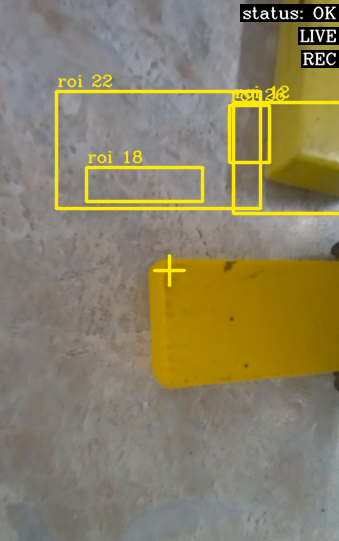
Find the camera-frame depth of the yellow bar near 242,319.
about 7.3 cm

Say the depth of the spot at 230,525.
about 7.8 cm

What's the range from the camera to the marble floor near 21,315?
about 7.2 cm

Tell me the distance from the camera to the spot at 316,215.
about 9.5 cm

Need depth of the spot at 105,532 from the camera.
about 7.0 cm

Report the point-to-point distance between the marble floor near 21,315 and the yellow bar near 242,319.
about 4.9 cm

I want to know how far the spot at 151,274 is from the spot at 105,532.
about 6.7 cm

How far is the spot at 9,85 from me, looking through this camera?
about 7.7 cm

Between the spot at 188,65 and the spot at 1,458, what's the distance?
about 10.8 cm

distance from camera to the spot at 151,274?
about 7.5 cm

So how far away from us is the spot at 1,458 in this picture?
about 6.7 cm

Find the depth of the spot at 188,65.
about 8.9 cm

